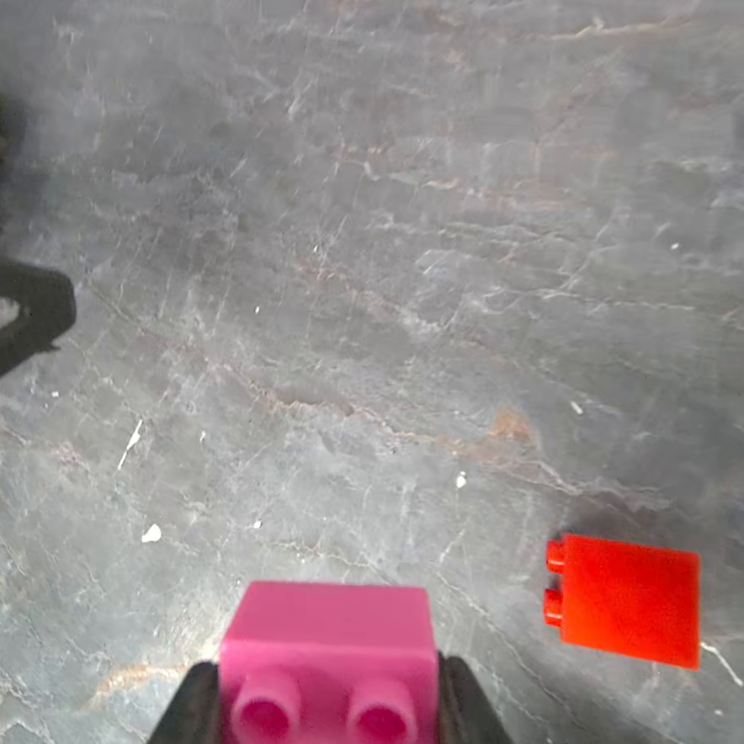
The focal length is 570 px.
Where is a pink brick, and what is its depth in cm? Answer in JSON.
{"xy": [326, 661], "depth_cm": 8.0}
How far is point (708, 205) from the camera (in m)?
0.225
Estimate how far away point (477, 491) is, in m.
0.229
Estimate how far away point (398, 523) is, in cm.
23.6
